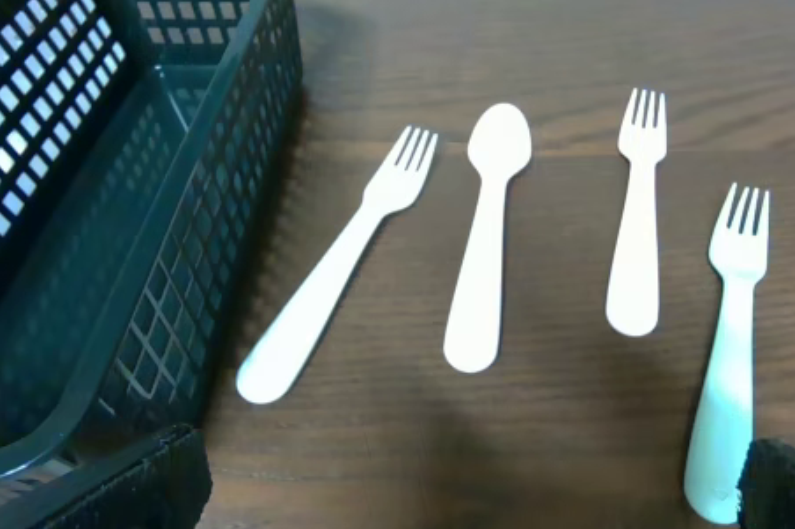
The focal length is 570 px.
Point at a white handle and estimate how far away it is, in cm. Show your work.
Position in the image: (723, 420)
Edge pixels: (700, 396), (752, 406)
Apparent size = √((752 − 700)² + (406 − 396)²) = 53 px
Physical size ≈ 2.0 cm
Distance from the camera = focal length × physical size ÷ apparent size = 570 × 2.0 ÷ 53 = 21.5 cm
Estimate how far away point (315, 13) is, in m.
0.40
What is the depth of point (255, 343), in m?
0.24
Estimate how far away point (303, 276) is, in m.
0.26
